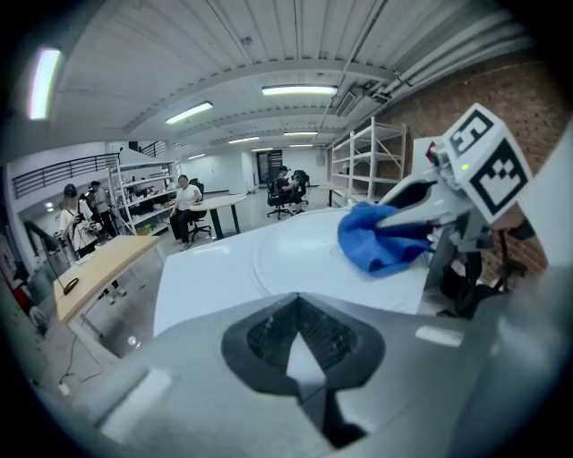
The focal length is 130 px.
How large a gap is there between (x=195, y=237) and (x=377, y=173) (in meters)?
4.24

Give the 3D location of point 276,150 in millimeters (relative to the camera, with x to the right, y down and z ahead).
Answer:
(-635, -3093, 5029)

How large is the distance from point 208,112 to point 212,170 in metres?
3.22

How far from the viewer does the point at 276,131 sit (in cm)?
449.5

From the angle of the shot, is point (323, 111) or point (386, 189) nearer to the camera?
point (386, 189)

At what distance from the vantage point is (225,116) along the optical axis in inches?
113.16

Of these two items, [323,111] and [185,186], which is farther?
[323,111]

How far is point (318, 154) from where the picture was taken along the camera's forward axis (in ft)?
16.50

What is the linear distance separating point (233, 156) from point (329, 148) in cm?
397.4

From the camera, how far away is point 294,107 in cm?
286.8

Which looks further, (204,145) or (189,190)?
(204,145)

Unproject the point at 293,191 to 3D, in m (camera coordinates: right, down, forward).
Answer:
(0.034, -0.824, 3.123)

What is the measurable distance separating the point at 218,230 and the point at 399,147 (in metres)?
3.43

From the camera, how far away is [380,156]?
177.9cm

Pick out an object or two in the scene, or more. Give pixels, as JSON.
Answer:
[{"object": "white table", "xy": [193, 291]}]

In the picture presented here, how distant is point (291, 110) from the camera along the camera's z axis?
9.557ft

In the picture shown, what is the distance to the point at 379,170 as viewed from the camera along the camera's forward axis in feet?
8.49

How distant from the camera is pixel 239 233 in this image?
7.774 feet
